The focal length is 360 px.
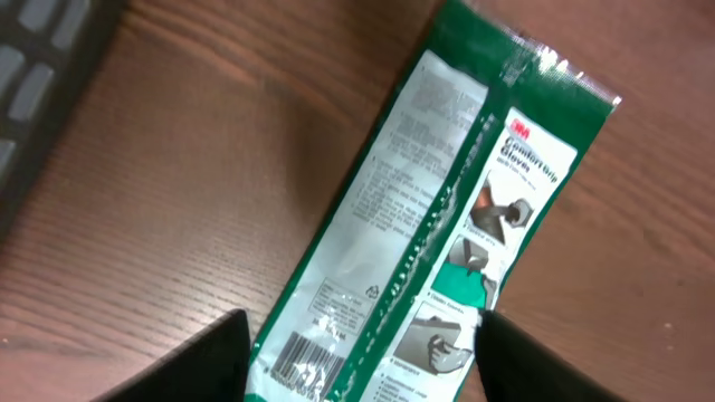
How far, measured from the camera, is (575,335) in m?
0.270

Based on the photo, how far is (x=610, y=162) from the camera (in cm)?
27.3

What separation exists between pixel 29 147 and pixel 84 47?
0.185 feet

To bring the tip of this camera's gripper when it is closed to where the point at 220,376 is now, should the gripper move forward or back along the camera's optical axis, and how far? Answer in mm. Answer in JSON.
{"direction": "back", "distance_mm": 20}

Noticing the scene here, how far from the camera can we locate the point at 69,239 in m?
0.207

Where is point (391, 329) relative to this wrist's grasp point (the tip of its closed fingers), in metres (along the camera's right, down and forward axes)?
(0.020, 0.045, 0.127)

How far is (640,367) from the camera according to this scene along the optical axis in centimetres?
28.1

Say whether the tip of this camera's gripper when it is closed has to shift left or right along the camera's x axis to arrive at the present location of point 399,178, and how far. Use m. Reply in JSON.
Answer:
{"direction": "right", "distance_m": 0.025}

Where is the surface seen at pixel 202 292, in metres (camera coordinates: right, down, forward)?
(-0.096, 0.055, 0.220)

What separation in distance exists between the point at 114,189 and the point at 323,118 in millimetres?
130

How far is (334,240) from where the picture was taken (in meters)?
0.221

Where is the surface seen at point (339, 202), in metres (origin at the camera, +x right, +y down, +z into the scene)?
(-0.013, 0.001, 0.225)

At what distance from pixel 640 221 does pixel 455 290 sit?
0.558 feet

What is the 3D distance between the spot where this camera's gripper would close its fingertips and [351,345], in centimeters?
13.5

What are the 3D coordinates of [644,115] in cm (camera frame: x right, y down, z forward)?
(21.9, -6.7, 27.8)

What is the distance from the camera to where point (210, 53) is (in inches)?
8.62

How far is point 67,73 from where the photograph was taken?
0.176 metres

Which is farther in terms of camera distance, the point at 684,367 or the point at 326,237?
the point at 684,367

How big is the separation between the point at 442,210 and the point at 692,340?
0.248 m

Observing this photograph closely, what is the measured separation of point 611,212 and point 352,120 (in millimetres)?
209

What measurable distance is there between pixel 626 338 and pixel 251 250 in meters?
0.289

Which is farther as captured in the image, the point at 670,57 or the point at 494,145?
the point at 670,57

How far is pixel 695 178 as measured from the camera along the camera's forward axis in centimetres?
28.8

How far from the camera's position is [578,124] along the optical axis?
0.250 metres

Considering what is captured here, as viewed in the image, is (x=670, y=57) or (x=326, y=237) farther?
(x=670, y=57)
